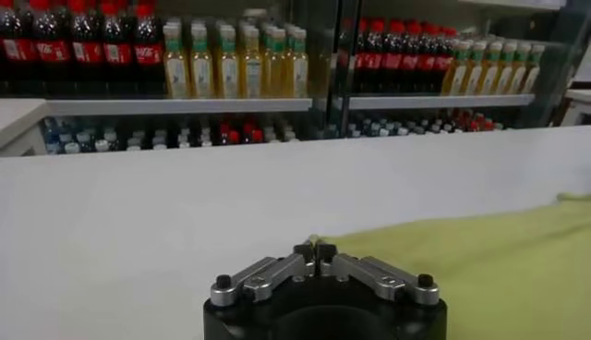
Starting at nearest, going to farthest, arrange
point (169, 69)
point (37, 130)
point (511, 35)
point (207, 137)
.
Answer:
1. point (37, 130)
2. point (169, 69)
3. point (207, 137)
4. point (511, 35)

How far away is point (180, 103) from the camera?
0.866 metres

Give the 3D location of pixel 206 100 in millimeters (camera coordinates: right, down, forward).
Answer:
(-261, -217, 888)

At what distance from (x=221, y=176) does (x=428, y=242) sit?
23.8 centimetres

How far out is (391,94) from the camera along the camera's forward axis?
108.1 cm

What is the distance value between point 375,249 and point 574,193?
31.8cm

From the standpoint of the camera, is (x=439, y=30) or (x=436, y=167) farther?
(x=439, y=30)

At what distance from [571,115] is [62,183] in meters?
1.545

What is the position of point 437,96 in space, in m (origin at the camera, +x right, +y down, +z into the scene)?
(0.525, -0.290, 1.124)

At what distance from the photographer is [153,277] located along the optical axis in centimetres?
22.8

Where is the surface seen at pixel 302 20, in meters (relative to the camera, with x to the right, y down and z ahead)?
(0.023, -0.511, 1.008)

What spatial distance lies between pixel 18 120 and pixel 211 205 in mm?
425

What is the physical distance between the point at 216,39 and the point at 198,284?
819 millimetres

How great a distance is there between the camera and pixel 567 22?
116.1 cm

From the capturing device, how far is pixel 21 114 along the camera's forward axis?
1.681 ft

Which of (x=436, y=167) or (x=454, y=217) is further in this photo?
(x=436, y=167)

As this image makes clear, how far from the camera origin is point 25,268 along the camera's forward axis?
0.227m

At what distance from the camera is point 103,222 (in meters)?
0.279

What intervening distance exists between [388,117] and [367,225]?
112.0cm

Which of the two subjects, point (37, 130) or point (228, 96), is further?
point (228, 96)

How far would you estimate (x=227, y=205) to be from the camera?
1.038 feet

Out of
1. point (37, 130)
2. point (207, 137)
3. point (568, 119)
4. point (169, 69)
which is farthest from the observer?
point (568, 119)

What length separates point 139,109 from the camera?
0.842m
